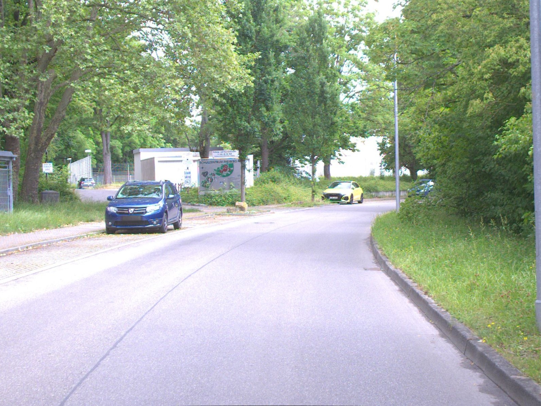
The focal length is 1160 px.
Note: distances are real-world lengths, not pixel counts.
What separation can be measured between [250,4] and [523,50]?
89.4 ft

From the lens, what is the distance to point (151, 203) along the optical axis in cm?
3272

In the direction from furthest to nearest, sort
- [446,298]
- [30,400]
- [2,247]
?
1. [2,247]
2. [446,298]
3. [30,400]

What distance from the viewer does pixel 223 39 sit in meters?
42.6

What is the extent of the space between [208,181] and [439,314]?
64783mm

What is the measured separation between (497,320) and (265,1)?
134 ft

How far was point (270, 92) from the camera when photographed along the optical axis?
50.8 meters

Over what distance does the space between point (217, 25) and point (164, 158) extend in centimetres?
3108

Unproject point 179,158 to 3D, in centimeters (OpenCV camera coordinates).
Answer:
(-609, -291, 7703)

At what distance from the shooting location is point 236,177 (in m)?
65.3

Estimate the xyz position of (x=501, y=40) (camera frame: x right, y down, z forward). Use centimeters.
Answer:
(419, -292, 2103)

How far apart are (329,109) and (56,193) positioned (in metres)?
19.9

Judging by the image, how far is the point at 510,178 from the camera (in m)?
26.9

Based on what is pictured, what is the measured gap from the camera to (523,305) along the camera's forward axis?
39.2 feet

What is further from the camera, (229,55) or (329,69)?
(329,69)

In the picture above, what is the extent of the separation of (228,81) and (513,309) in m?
34.2

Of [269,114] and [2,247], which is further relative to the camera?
[269,114]

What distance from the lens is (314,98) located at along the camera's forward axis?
2589 inches

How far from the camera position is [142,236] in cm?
3141

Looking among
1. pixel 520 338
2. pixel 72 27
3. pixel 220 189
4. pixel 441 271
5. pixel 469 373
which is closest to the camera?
pixel 469 373

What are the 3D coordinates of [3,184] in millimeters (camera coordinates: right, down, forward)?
(-8986, -607, 38995)

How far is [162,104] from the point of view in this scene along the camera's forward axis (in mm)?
49551

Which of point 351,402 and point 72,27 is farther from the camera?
point 72,27
